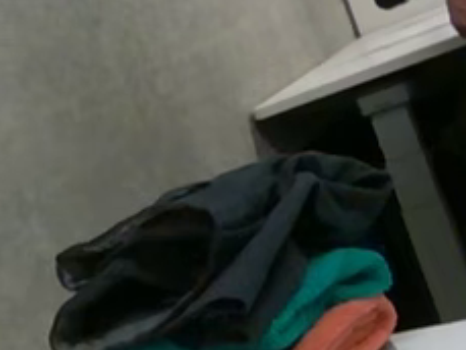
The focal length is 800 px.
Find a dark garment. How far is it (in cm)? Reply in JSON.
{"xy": [204, 265], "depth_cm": 55.4}
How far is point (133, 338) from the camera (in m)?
0.57
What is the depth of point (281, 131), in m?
1.85
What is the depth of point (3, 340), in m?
0.95
